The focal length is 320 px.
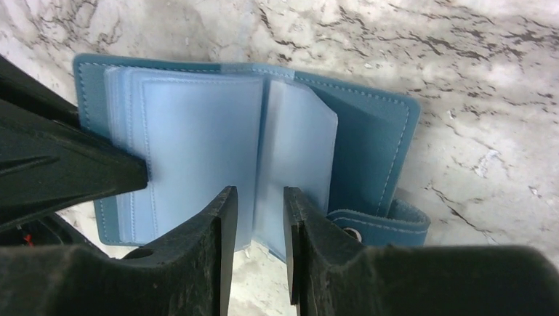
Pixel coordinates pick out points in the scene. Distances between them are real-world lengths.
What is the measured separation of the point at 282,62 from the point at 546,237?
0.425ft

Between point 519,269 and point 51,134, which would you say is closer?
point 519,269

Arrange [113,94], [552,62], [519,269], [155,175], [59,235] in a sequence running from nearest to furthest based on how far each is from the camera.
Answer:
[519,269] → [552,62] → [113,94] → [155,175] → [59,235]

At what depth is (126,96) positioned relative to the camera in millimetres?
127

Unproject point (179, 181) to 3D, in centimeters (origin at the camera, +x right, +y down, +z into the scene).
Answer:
(-4.8, 1.1, 14.9)

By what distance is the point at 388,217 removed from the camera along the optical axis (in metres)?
0.14

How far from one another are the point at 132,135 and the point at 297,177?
7.5 cm

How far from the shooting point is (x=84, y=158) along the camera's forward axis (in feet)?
0.41

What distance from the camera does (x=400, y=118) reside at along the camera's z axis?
0.12m

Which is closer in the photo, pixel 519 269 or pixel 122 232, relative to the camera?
pixel 519 269

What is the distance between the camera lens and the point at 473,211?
12.9 cm

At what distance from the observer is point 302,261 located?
0.07 m

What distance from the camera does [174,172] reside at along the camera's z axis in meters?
0.15

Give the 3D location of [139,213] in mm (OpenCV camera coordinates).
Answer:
(-69, 27, 153)

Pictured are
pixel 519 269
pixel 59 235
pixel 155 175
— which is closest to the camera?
pixel 519 269

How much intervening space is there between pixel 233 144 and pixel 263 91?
0.03 m

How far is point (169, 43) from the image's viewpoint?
183 millimetres

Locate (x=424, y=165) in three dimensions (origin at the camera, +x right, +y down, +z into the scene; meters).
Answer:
(0.061, 0.003, 0.134)

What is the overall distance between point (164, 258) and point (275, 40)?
11.6cm

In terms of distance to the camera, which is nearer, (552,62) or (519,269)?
(519,269)

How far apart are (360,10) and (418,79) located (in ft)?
0.12

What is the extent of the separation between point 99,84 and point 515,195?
0.17 meters

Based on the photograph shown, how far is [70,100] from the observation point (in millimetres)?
253
